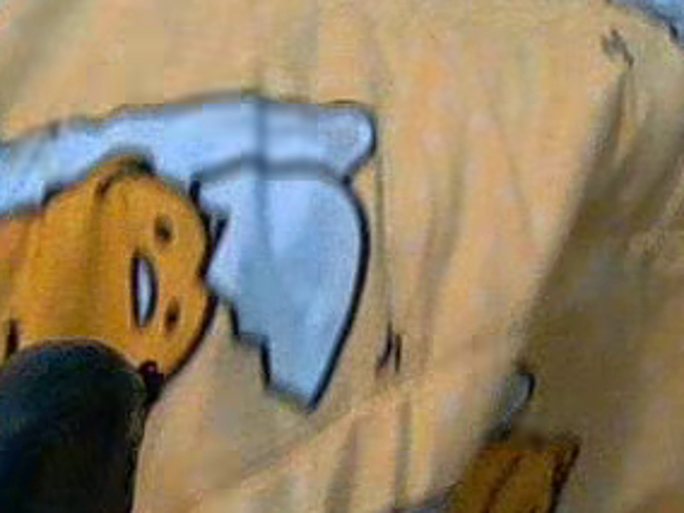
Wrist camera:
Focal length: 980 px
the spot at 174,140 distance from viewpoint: 46.7 cm
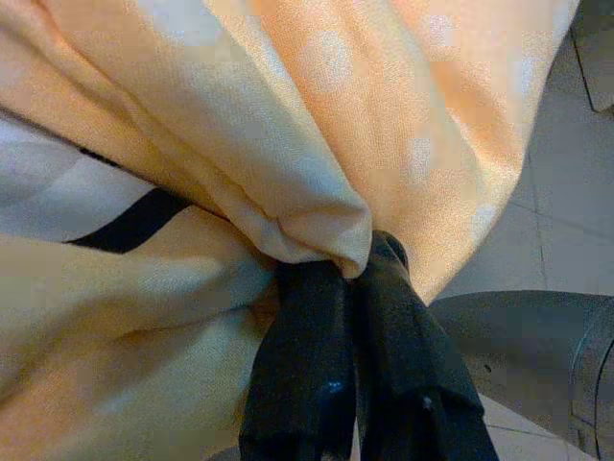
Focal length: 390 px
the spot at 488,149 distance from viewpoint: 11.9 cm
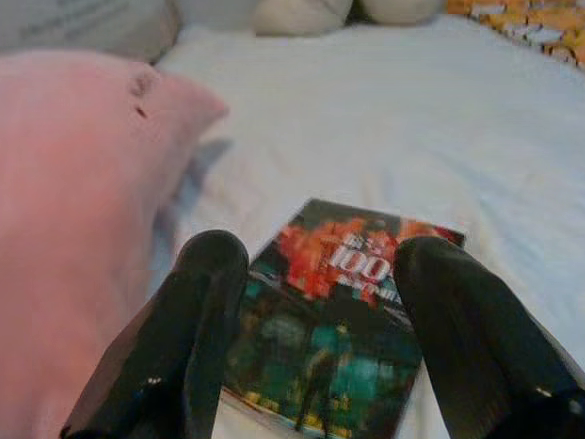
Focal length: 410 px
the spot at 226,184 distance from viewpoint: 45.3 cm
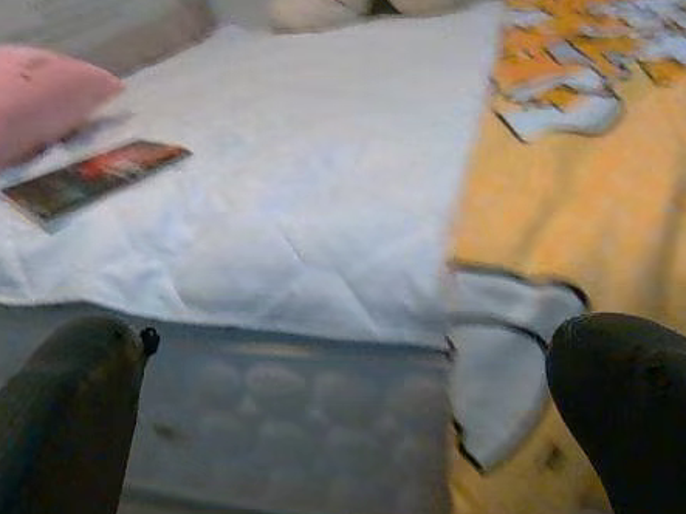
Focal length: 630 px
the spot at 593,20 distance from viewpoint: 105.7 cm
